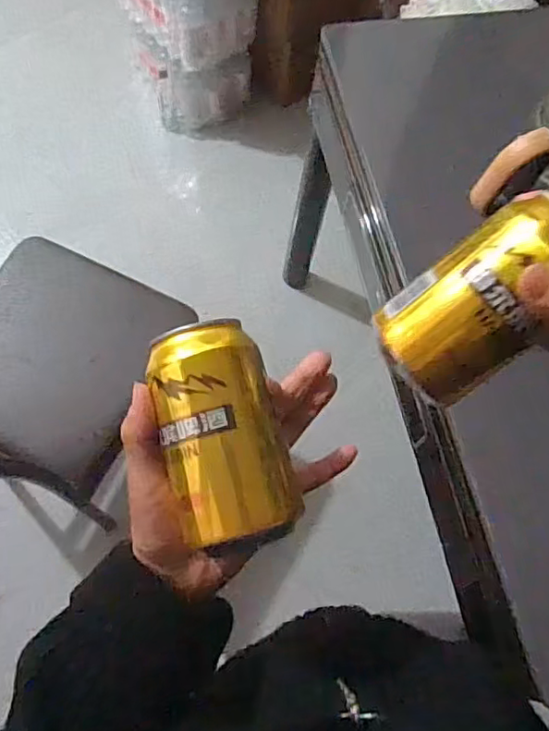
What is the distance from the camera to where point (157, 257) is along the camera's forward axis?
208.2 centimetres

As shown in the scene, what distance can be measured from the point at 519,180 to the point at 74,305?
0.83m

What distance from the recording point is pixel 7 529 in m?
1.34

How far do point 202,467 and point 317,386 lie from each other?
9.9 centimetres

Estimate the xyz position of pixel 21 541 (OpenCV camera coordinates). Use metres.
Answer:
(-0.569, 0.389, 1.354)

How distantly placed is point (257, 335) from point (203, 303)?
0.741 feet

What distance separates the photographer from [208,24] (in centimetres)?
146.2

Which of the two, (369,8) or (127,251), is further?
(127,251)

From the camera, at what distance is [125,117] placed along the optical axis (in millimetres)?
2052

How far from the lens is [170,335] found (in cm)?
32.3

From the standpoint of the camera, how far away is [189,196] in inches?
79.72

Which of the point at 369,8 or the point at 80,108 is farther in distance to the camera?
the point at 80,108

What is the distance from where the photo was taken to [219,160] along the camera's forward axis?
1916mm

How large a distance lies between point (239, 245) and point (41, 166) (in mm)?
759

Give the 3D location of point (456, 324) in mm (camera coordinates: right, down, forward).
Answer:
(90, -21, 290)

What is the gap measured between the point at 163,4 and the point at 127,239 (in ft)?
2.63

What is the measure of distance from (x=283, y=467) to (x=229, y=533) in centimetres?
4.3

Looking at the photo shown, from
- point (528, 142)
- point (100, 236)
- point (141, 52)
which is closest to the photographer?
point (528, 142)

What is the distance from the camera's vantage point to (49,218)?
1.98m

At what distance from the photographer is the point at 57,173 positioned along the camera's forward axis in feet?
6.63

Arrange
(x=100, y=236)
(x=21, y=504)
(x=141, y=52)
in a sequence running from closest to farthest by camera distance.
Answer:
1. (x=21, y=504)
2. (x=141, y=52)
3. (x=100, y=236)

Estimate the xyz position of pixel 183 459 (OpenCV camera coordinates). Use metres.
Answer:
(-0.047, 0.047, 0.307)
